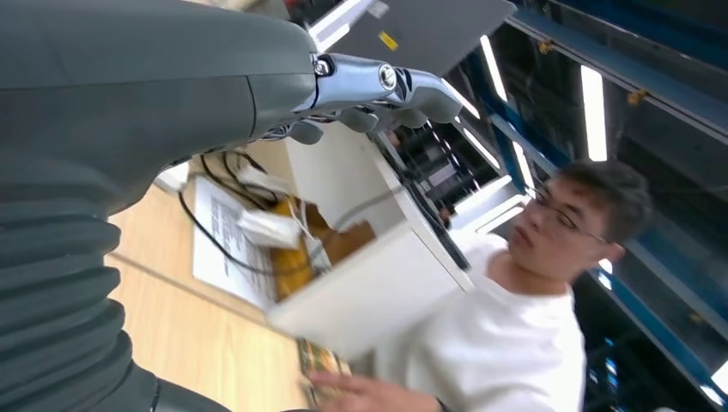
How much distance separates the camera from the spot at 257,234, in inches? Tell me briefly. The spot at 257,234 has a depth from the camera of 22.3in.
